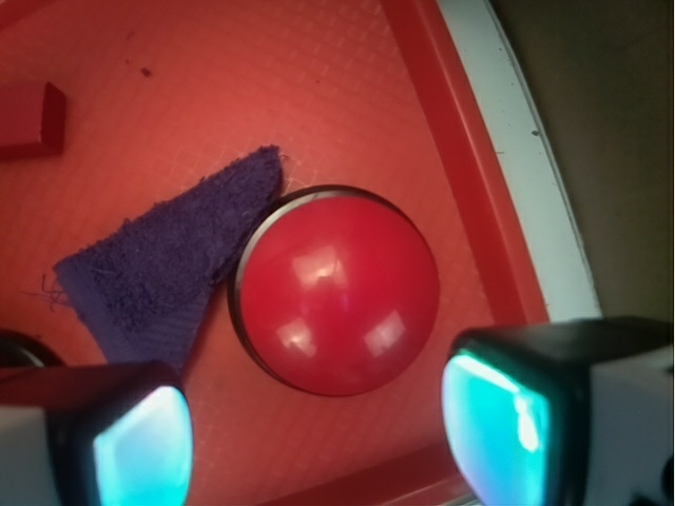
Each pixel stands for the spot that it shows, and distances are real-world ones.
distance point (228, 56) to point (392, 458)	0.201 m
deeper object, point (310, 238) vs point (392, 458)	Point (392, 458)
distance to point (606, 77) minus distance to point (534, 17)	-0.021 m
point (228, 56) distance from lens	0.156 m
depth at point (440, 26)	0.146 m
